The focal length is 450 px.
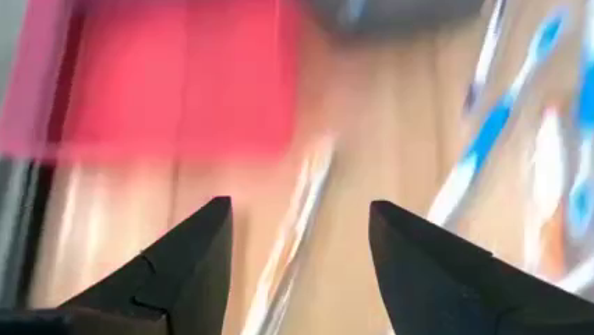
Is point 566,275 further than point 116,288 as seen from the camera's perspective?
Yes

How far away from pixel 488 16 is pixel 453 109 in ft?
0.214

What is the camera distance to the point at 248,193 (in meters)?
0.339

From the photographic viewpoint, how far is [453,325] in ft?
0.239

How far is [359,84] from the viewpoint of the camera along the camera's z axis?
1.057 feet

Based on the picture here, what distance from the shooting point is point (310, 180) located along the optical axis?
32.5 centimetres

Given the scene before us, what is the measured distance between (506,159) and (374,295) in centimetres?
11.9

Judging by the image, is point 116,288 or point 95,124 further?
point 95,124

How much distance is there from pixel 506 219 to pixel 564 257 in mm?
34

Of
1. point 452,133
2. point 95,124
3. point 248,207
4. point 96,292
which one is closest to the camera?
point 96,292

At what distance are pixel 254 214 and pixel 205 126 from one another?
8.2cm

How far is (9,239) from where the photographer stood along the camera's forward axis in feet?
1.284

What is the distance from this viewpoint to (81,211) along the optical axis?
0.384m

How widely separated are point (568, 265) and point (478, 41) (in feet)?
0.473

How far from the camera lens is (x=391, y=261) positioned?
0.314 ft

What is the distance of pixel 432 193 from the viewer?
0.298 m

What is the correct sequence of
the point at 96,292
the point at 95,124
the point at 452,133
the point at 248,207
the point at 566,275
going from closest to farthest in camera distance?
the point at 96,292 < the point at 566,275 < the point at 452,133 < the point at 248,207 < the point at 95,124

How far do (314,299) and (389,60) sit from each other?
17.2 centimetres

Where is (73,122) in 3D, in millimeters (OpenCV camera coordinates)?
(-207, -42, 399)

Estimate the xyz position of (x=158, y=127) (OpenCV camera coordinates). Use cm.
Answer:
(-11.7, -3.3, 37.0)

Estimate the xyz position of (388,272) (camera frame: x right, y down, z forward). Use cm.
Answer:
(1.9, 2.2, 9.7)

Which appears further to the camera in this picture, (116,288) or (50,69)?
(50,69)

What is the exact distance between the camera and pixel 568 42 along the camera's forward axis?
281 millimetres
